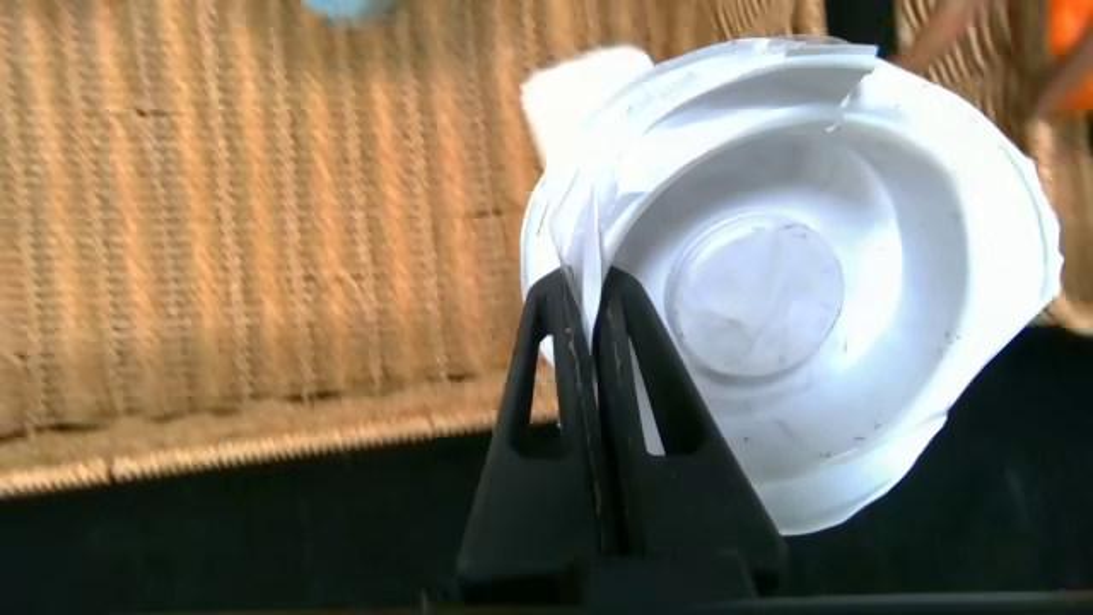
So how far away from us is the flat round white disc near <803, 299> in this picture? In mm, please.
136 mm
100 mm: is the flat round white disc near <803, 299> wider than that? (yes/no)
no
